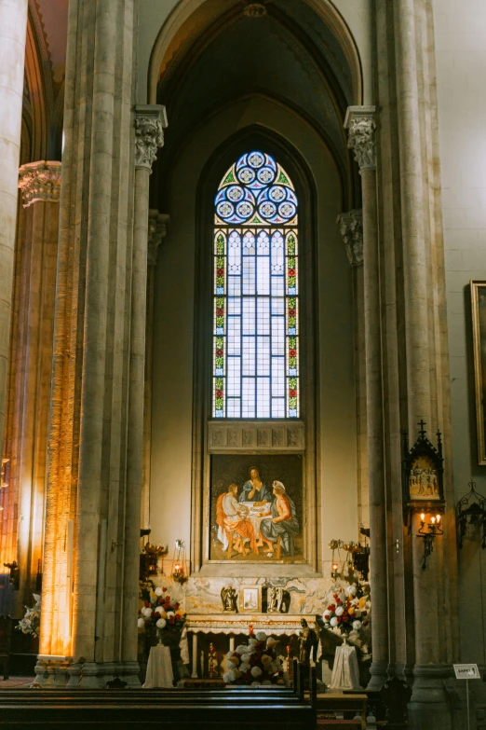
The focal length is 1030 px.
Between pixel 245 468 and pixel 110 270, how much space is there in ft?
30.7

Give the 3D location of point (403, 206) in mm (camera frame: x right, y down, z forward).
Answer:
(2702, -2663, 17312)

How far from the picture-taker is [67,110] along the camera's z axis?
1838 centimetres

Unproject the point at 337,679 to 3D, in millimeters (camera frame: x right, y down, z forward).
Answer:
(1852, 6150, 20172)

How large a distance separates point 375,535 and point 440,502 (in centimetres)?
163

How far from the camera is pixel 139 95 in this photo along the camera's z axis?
18.9 m

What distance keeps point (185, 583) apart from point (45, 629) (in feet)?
27.5

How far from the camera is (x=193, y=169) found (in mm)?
27672

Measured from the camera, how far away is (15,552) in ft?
75.3

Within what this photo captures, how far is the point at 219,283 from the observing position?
2703 centimetres

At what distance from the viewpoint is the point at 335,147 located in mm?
27375

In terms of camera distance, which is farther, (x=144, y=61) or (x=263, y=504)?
(x=263, y=504)

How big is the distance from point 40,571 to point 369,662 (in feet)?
23.9

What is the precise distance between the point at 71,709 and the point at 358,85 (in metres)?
13.1

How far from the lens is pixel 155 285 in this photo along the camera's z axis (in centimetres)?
2661

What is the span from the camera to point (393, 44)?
18297 mm

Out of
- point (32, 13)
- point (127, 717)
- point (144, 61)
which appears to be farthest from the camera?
point (32, 13)

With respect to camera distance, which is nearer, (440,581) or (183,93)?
(440,581)

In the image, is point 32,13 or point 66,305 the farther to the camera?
point 32,13

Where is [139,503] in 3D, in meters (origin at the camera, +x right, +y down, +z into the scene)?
(-1.76, 2.35, 17.42)

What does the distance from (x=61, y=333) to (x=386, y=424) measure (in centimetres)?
570

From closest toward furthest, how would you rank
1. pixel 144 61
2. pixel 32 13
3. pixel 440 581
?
pixel 440 581
pixel 144 61
pixel 32 13

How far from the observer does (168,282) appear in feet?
87.6
